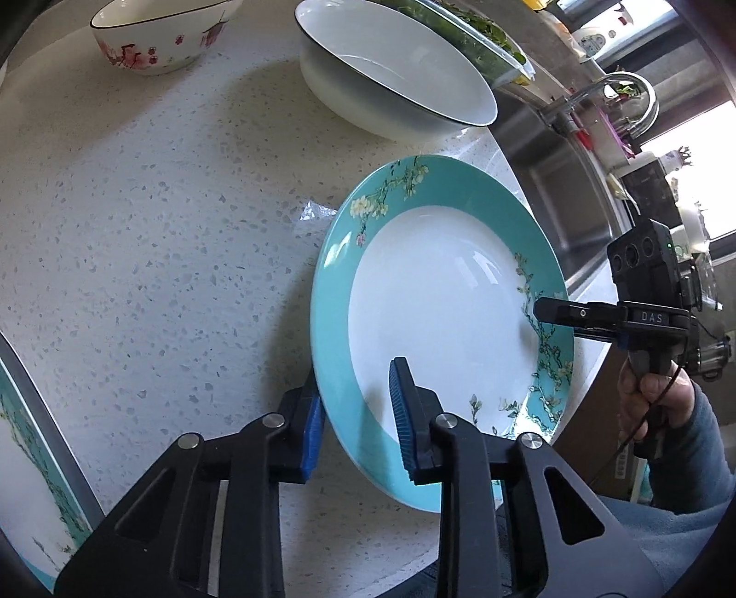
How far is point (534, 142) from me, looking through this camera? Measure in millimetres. 624
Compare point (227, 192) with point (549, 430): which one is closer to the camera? point (227, 192)
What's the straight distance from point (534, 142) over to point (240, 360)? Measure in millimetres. 893
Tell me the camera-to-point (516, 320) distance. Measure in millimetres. 184
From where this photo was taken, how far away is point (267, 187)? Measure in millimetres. 134
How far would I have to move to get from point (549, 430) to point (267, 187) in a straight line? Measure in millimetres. 229
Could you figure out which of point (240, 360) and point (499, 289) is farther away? point (499, 289)
